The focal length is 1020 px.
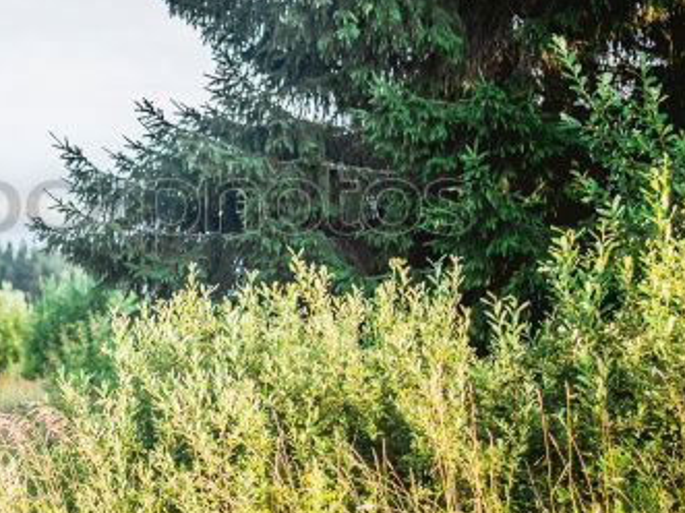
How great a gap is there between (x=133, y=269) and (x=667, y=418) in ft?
23.2

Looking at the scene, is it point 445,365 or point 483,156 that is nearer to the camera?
point 445,365

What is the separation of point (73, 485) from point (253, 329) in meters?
2.27

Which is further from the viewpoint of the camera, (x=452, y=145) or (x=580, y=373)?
(x=452, y=145)

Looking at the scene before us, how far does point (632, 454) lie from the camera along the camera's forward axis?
9.07 meters

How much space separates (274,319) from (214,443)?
2.74 metres

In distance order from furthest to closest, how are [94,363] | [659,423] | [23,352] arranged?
[23,352], [94,363], [659,423]

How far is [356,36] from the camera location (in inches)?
523

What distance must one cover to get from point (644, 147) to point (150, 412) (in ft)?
20.3

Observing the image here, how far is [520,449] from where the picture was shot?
926 cm

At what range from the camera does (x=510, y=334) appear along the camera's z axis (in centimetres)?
1007

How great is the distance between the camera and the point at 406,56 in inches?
549

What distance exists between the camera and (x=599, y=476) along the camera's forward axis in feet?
30.1

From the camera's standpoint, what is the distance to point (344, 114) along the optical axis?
47.1 feet

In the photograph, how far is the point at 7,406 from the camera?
78.1ft

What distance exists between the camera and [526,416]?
9573 mm

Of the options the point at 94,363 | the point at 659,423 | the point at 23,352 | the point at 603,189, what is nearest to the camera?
the point at 659,423

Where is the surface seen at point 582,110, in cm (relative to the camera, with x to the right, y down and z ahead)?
(307, -196, 1448)

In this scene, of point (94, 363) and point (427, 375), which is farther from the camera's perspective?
point (94, 363)

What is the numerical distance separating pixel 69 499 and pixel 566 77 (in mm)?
7819

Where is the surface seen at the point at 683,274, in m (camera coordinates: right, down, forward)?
(2.77, 0.13, 9.43)

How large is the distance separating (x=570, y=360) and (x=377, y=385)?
1781 millimetres

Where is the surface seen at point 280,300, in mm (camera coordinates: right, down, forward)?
(-652, 441, 10227)
